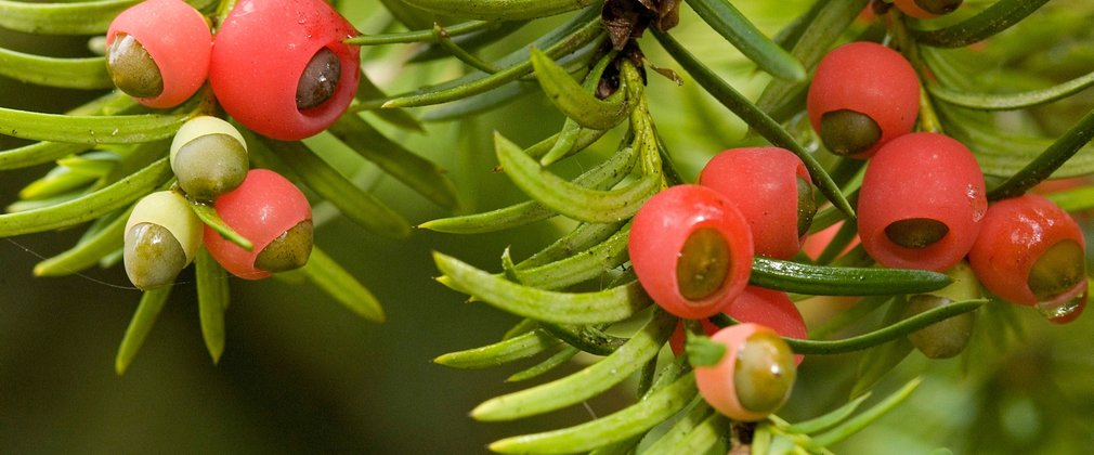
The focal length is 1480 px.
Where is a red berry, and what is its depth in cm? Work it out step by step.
Position in the image: (756, 314)
Edge pixels: (676, 327), (798, 311)
Span in the image = √((798 − 676)² + (327 − 311)²) = 123 px
Physical span ≈ 1.0 cm
Distance from the camera = focal length × physical span ÷ span in the image = 1480 × 1.0 ÷ 123 = 12.0 cm
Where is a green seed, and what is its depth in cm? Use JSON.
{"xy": [764, 373], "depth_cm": 10.8}
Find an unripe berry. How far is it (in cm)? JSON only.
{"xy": [749, 373], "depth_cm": 10.9}
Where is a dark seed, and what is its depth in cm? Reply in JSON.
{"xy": [702, 263], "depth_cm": 11.4}
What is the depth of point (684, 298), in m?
0.115
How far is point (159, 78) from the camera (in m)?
0.129
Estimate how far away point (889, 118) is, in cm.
13.8
